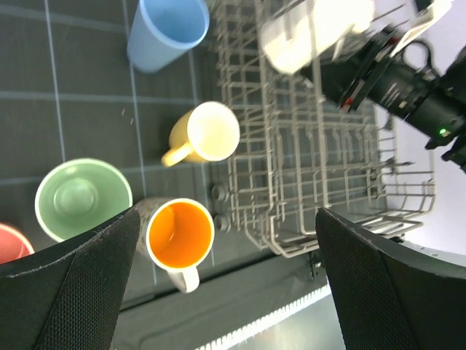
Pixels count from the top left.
Looking down the gripper's axis, how far ahead of the tips is the yellow mug seen at (204, 136)? Measure in cm. Answer: 21.3 centimetres
For the next grasp on the yellow mug seen at (204, 136), shift left or shift right? Answer: left
To center the gripper on the pink cup seen at (15, 246), go left or right? Answer: left
How far must I push the gripper forward so the fingertips line up with the orange-lined mug seen at (177, 232)? Measure in cm. Answer: 13.5 centimetres
Work out how far the gripper fingertips are from the white cup seen at (285, 38). Measure in cm. Answer: 30.9 centimetres
Project the fingertip-to-pink cup seen at (15, 246) vector onto the approach axis: how long is it? Measure in cm. Answer: 7.8 centimetres
